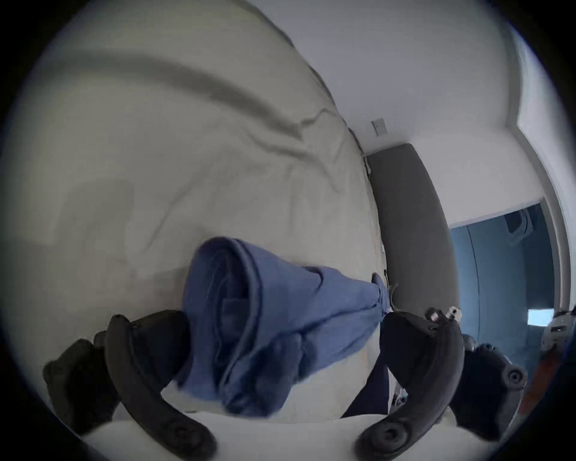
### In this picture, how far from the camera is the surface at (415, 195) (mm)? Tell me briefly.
Depth: 1025 mm.

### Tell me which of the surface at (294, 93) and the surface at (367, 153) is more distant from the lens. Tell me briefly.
The surface at (367, 153).

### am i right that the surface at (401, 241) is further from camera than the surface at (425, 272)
yes

